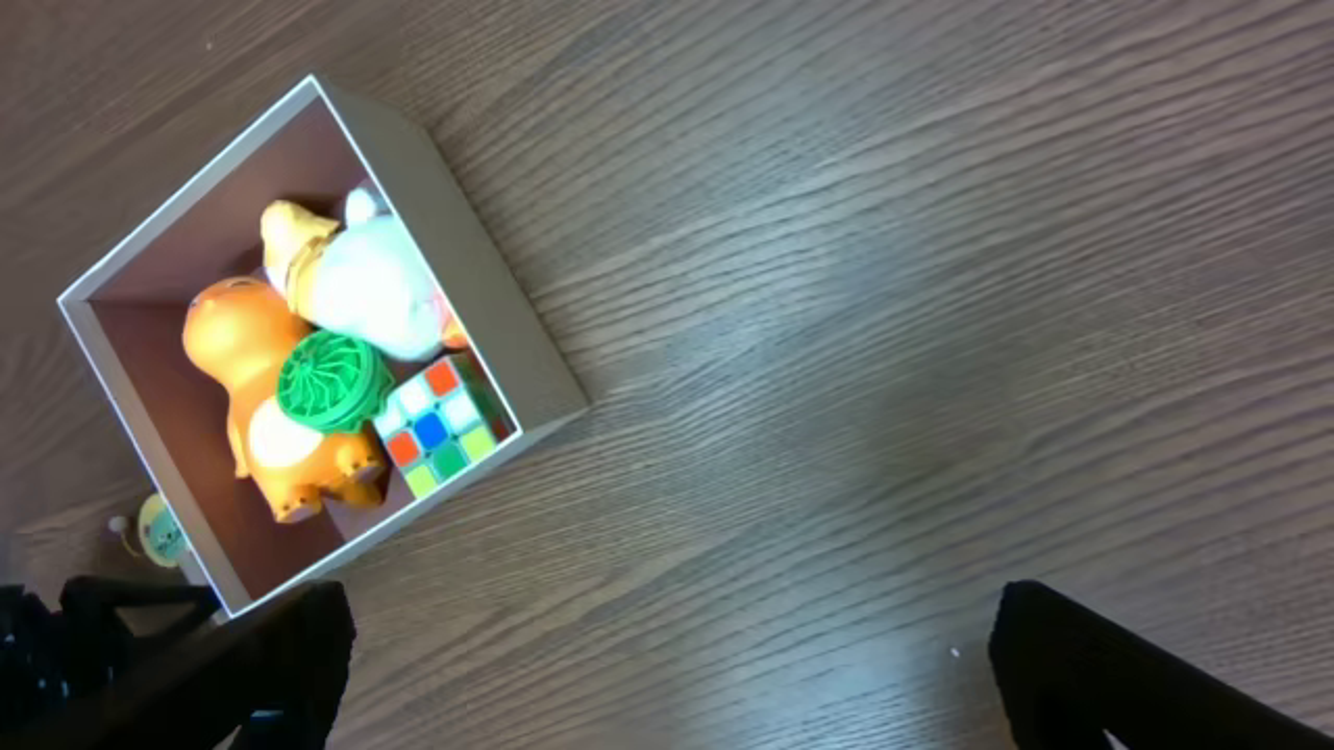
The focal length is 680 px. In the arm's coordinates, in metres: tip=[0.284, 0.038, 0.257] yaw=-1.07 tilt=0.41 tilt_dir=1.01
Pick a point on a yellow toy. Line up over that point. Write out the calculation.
Yellow toy: pixel (307, 467)
Going straight down, the gripper lands at: (769, 400)
Gap right in the picture ≈ -0.236 m
Gap up in the picture ≈ -0.036 m
Picture right, in the arm's axes = (cos(yaw), sin(yaw)) = (cos(-1.07), sin(-1.07)) = (0.480, -0.877)
Picture up, in the arm's axes = (-sin(yaw), cos(yaw)) = (0.877, 0.480)
Move = gap right × picture right + gap up × picture up = -0.236 × (0.480, -0.877) + (-0.036) × (0.877, 0.480) = (-0.145, 0.190) m
Target = tip + move = (0.284, 0.038) + (-0.145, 0.190) = (0.139, 0.228) m
Length of the move = √((-0.145)² + 0.190²) = 0.239 m
Lined up before the move (within 0.02 m)? 0.239 ≥ 0.02, so no
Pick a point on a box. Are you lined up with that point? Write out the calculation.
Box: pixel (326, 142)
Going straight down, the gripper lands at: (769, 400)
Gap right in the picture ≈ -0.225 m
Gap up in the picture ≈ 0.132 m
Picture right, in the arm's axes = (cos(yaw), sin(yaw)) = (cos(-1.07), sin(-1.07)) = (0.480, -0.877)
Picture up, in the arm's axes = (-sin(yaw), cos(yaw)) = (0.877, 0.480)
Move = gap right × picture right + gap up × picture up = -0.225 × (0.480, -0.877) + 0.132 × (0.877, 0.480) = (0.008, 0.261) m
Target = tip + move = (0.284, 0.038) + (0.008, 0.261) = (0.292, 0.299) m
Length of the move = √(0.008² + 0.261²) = 0.261 m
Lined up (within 0.02 m)? 0.261 ≥ 0.02, so no
